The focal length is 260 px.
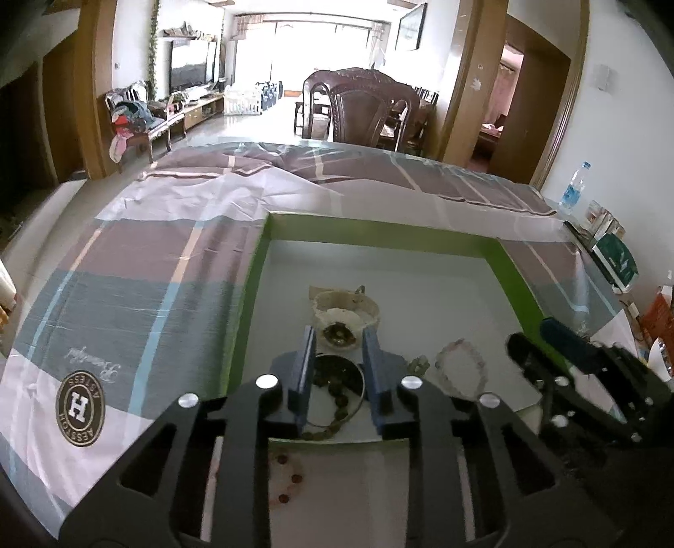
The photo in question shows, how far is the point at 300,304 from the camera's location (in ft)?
0.843

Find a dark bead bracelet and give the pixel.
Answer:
(337,394)

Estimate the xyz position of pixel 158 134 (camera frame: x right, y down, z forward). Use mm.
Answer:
(-1989, -1482, 2092)

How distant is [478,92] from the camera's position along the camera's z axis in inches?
61.32

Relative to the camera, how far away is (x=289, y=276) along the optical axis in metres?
0.277

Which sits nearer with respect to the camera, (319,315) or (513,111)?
(319,315)

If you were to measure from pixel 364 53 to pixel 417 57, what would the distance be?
90.11 inches

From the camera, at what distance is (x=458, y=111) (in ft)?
5.627

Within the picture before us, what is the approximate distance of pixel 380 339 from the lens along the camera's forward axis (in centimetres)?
24.0

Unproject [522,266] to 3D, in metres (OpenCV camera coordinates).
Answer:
(0.333, -0.001, 0.378)

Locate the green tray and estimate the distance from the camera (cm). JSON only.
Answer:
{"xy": [518, 278], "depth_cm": 23.6}

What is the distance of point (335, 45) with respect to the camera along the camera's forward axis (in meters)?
3.829

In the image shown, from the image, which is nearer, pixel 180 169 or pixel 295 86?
pixel 180 169

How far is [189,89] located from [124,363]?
4.595 m

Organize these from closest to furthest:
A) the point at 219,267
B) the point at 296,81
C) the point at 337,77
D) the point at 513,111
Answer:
the point at 219,267 < the point at 337,77 < the point at 513,111 < the point at 296,81

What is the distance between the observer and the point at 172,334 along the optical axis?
20.9 centimetres

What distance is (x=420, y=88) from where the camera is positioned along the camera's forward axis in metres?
2.417

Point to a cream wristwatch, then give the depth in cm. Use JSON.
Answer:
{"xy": [343, 314], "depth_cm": 20.8}

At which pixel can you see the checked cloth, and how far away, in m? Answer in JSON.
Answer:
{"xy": [139, 270], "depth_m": 0.256}

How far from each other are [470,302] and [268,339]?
239mm

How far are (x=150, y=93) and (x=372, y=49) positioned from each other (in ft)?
14.028
